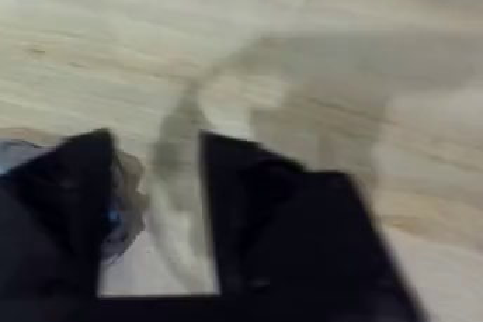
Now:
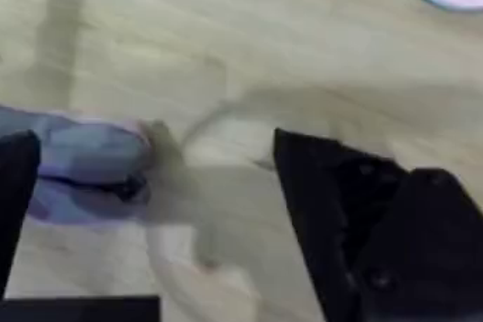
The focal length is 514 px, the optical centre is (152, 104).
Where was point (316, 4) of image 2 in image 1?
[288, 0]
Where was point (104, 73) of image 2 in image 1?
[61, 102]
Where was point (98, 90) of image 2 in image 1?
[57, 121]
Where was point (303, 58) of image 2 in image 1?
[280, 63]
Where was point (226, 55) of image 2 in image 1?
[193, 68]
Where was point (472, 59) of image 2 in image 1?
[474, 45]
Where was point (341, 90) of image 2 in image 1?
[326, 96]
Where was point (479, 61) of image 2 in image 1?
out of view
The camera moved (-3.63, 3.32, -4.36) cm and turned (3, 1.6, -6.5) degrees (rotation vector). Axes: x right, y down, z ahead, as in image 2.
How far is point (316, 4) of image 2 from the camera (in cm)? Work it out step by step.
Match in image 1: (288, 0)
Lens distortion: small
Without the rotation = (288, 0) rotated by (-3, -1.6, 6.5) degrees = (281, 43)
Shift in y = 43 - 4 = 39 px
Pixels from centre = 43 - 104 = -61 px
Depth = (focal length × move down - pixels from centre × move ahead) / shift = (514 × 3.32 - (-61) × (-4.36)) / 39 = (1706.48 - 265.96) / 39 = 1440.52 / 39 = 36.9 cm
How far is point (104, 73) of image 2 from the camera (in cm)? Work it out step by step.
Match in image 1: (61, 102)
Lens distortion: small
Without the rotation = (61, 102) rotated by (-3, -1.6, 6.5) degrees = (45, 118)
Shift in x = 45 - 104 = -59 px
Pixels from centre = 45 - 152 = -107 px
Depth = (focal length × move right - pixels from centre × move ahead) / shift = (514 × (-3.63) - (-107) × (-4.36)) / (-59) = (-1865.82 - 466.52) / (-59) = -2332.34 / (-59) = 39.5 cm
